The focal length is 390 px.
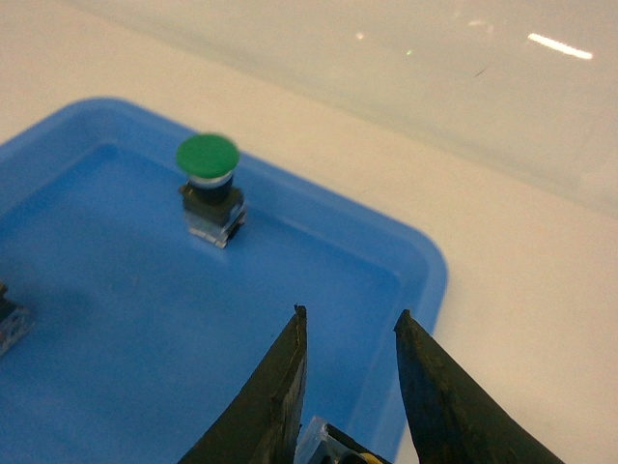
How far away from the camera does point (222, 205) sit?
0.26m

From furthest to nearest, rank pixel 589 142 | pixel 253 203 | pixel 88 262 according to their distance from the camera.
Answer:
1. pixel 589 142
2. pixel 253 203
3. pixel 88 262

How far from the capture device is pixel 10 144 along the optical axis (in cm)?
28.0

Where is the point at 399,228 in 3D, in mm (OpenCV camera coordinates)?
(59, -10, 282)

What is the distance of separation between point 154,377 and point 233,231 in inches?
4.31

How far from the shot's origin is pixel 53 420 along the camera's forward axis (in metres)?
0.20

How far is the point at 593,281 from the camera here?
32.2 centimetres

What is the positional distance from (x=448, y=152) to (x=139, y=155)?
30.1cm

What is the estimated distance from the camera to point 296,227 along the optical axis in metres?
0.30

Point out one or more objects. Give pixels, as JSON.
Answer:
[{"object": "yellow button", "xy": [332, 453]}]

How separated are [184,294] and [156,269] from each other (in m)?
0.03

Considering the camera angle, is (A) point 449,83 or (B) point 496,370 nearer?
(B) point 496,370

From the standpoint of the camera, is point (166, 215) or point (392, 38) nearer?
point (166, 215)

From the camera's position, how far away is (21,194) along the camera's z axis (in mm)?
284

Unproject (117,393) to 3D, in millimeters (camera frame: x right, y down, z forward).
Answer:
(-112, 85, 215)

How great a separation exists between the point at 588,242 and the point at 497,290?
0.400 feet

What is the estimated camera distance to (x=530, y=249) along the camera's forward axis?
1.098 ft

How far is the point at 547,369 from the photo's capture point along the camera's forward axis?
26.7 cm
